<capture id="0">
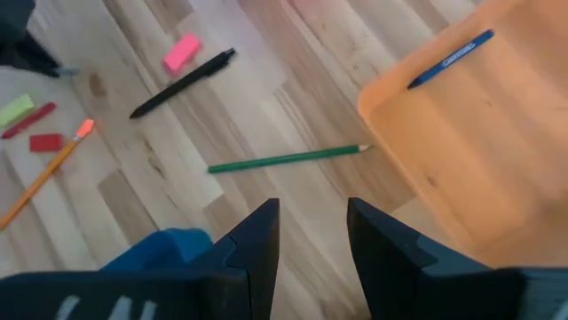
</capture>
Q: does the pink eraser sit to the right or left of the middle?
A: left
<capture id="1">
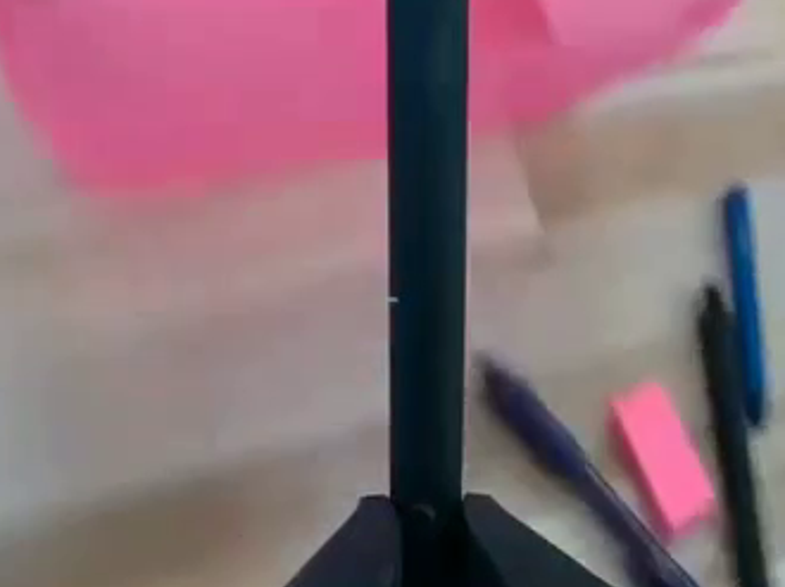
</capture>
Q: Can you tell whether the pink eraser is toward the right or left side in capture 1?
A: right
